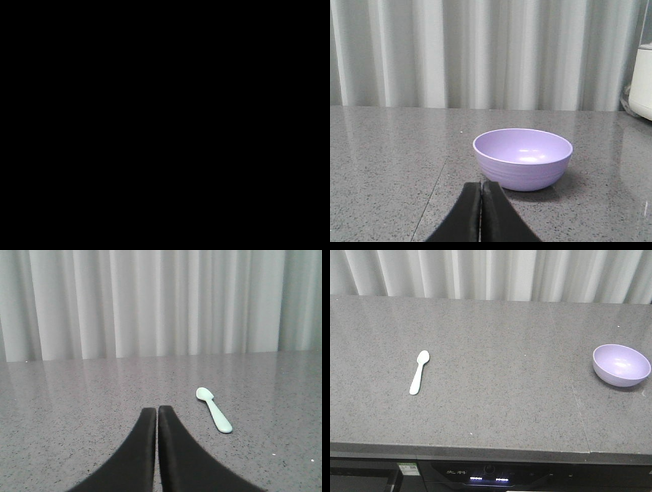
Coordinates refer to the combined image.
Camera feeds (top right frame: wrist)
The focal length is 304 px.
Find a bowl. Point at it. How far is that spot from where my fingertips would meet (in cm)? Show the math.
Where the fingertips would meet: at (483, 204), depth ≈ 12.0 cm
Bowl: at (523, 158), depth ≈ 46.1 cm
Forward = object depth − fingertip depth = 46.1 − 12.0 = 34.1 cm
Right of the fingertips ≈ 6.1 cm
Down from the fingertips ≈ 1.6 cm
Straight-line distance = √(forward² + right² + down²) = √(34.1² + 6.1² + 1.6²) = 34.7 cm
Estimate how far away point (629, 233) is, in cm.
32.4
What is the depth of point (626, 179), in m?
0.439
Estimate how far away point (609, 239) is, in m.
0.313
